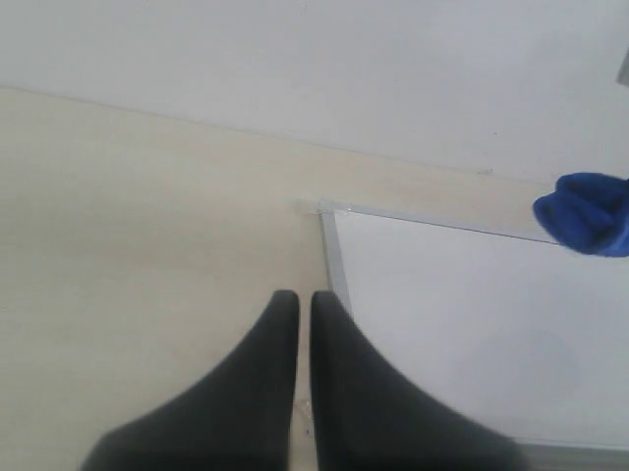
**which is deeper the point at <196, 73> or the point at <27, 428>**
The point at <196, 73>.

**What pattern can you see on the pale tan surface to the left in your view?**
Faint wood grain

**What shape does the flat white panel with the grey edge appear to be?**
It appears to be rectangular, though part of it is out of view.

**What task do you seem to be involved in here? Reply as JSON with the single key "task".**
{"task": "wiping a whiteboard with a blue cloth"}

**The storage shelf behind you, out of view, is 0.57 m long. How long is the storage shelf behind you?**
The storage shelf is 0.57 m long.

